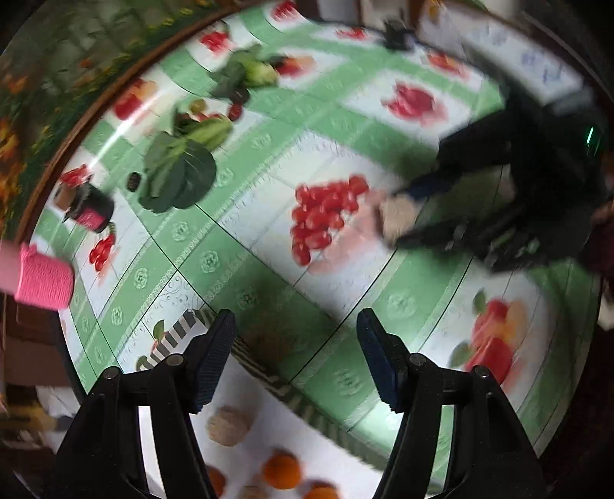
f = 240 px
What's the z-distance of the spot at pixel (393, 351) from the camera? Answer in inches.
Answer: 3.2
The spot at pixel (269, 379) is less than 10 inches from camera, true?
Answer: yep
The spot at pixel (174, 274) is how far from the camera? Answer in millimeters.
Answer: 201
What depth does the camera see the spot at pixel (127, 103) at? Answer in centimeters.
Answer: 26.8
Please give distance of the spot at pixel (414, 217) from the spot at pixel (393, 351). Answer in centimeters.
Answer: 10.7
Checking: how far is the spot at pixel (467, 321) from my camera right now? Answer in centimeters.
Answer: 14.2
